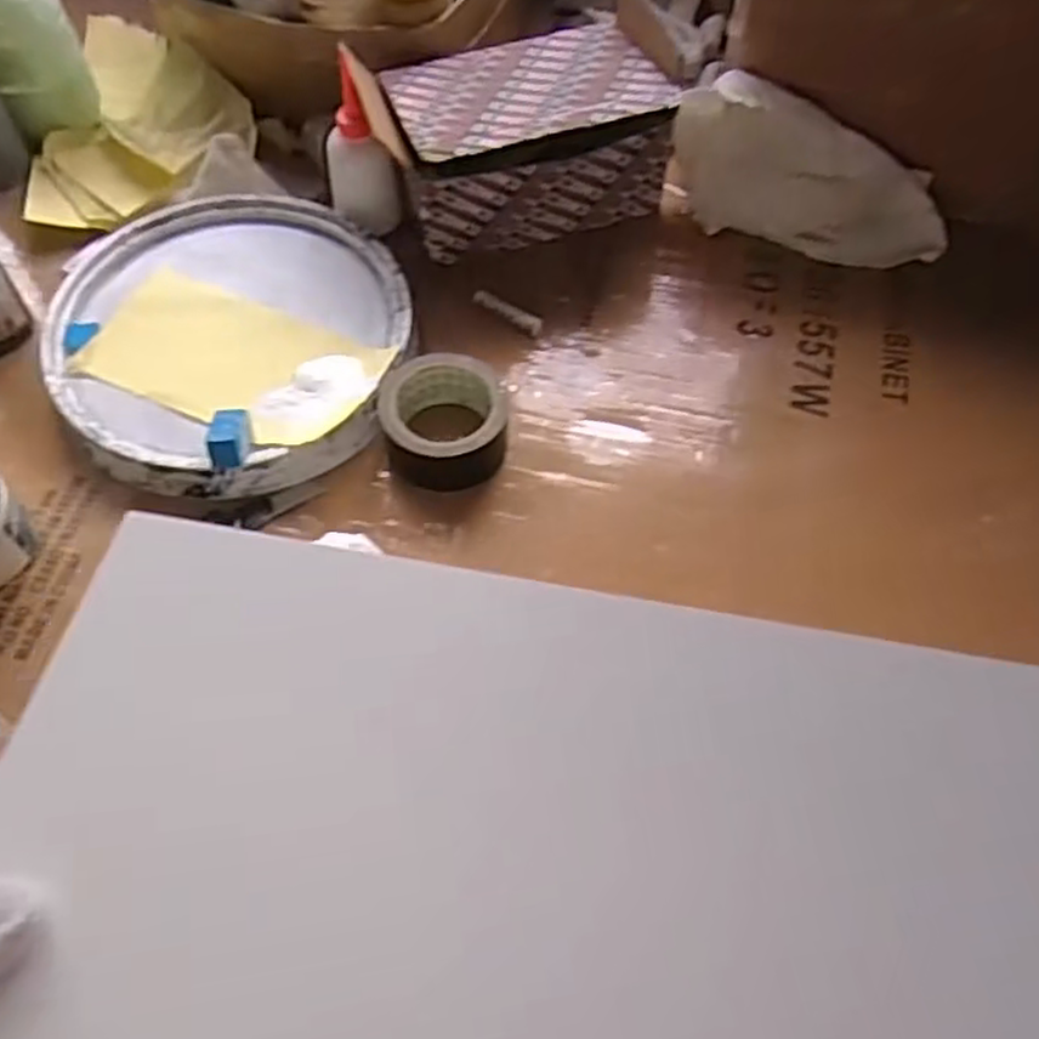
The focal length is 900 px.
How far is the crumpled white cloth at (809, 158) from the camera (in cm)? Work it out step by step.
Opposite edges: (673, 151), (943, 218)
True size ≈ 25.8 cm
Size in the image = √((943 − 673)² + (218 − 151)²) = 278 px
Depth = focal length × true size ÷ size in the image = 900 × 25.8 ÷ 278 = 83.5 cm
